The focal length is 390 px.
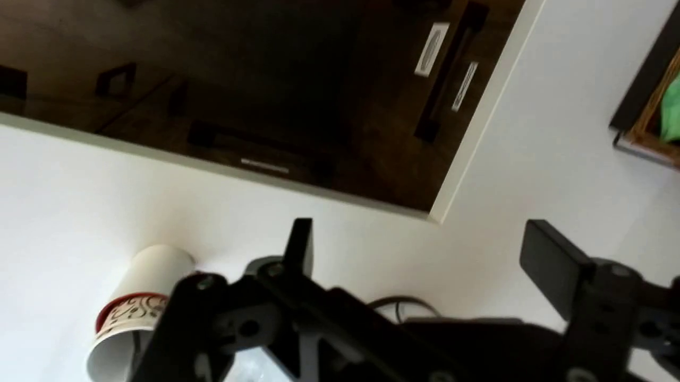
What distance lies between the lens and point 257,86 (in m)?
1.255

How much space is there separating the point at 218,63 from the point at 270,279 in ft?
4.041

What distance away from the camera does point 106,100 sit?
2.026 feet

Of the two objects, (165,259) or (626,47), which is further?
(626,47)

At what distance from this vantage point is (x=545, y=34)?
483 mm

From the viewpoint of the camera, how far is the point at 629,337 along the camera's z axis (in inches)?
3.26

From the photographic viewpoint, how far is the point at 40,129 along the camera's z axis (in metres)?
0.404

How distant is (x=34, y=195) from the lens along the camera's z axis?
41.6cm

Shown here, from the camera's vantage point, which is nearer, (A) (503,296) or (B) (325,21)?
(A) (503,296)

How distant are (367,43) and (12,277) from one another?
95.4 cm

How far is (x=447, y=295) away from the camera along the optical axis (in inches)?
24.59

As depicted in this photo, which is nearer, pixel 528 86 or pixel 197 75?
pixel 528 86

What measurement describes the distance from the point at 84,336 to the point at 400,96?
655 mm

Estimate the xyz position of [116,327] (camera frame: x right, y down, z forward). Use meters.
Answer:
(-0.198, 0.118, 0.342)

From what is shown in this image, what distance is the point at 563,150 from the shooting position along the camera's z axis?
0.563 meters

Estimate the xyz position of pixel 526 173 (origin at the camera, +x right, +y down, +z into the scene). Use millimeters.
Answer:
(266, -27, 563)

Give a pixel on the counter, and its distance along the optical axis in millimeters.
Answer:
(372, 254), 556 millimeters

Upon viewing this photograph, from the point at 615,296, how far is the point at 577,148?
55.2 cm
